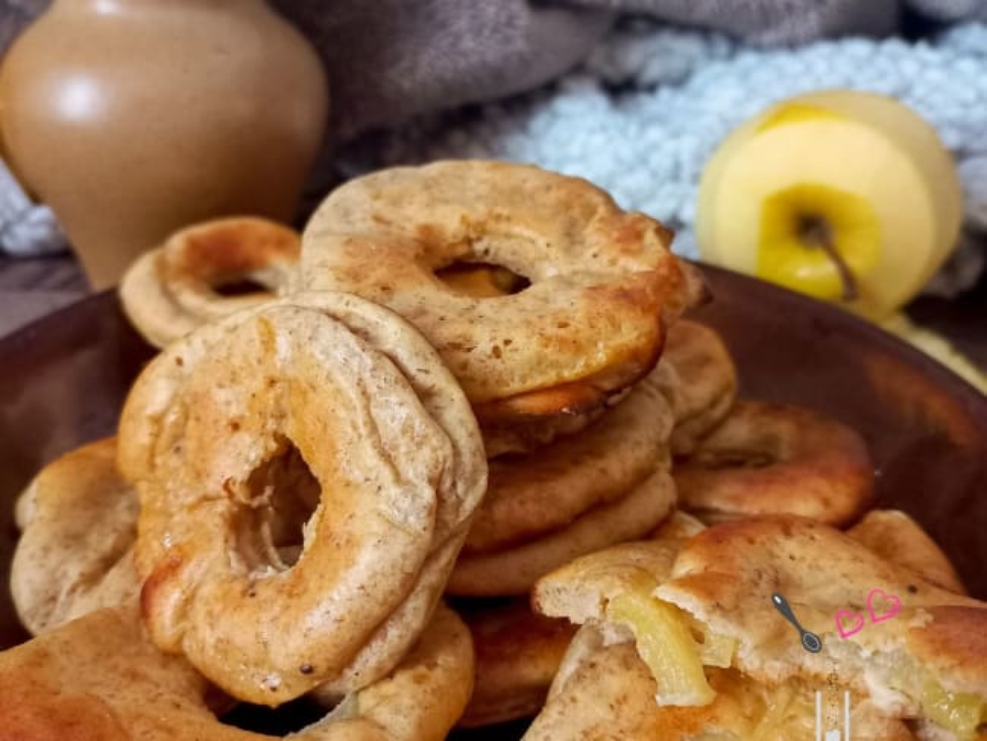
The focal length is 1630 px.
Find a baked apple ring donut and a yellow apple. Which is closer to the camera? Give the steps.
Baked apple ring donut: pixel (354, 463), depth ~ 28.5 cm
Yellow apple: pixel (832, 201), depth ~ 44.7 cm
Compare the depths: 28.5 < 44.7
Closer: baked apple ring donut
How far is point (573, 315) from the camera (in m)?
0.307
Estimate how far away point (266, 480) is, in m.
0.308
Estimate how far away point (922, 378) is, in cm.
37.4
